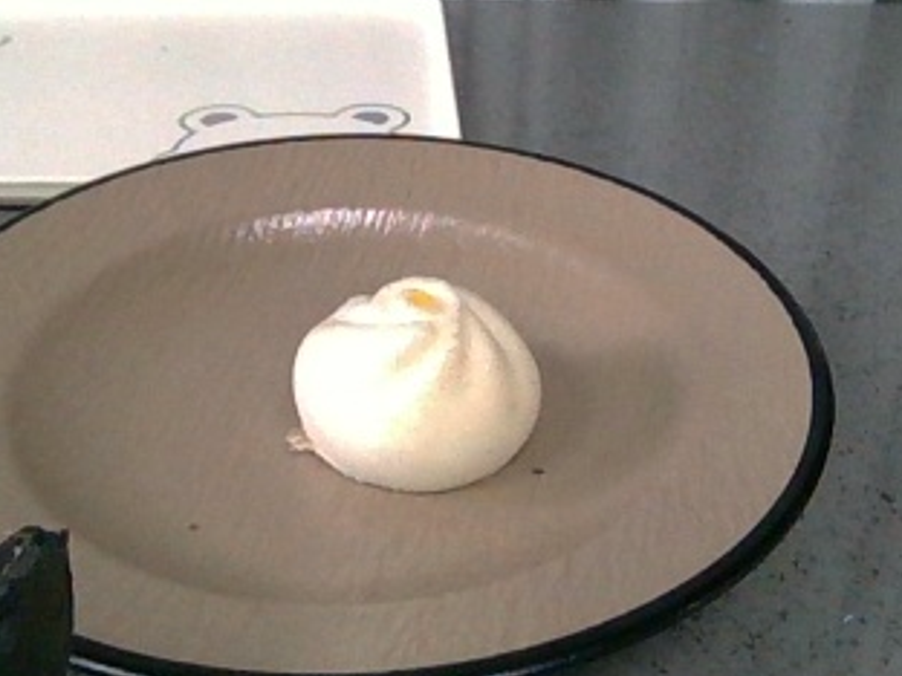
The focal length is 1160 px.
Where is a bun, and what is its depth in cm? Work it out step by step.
Pixel: (420, 382)
Opposite edges: (293, 385), (542, 385)
Size in pixels = 542 − 293 = 249 px
Physical size ≈ 5.8 cm
Depth = focal length × physical size ÷ size in pixels = 1160 × 5.8 ÷ 249 = 27.0 cm
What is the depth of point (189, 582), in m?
0.24
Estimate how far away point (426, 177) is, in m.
0.36
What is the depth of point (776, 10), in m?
0.70
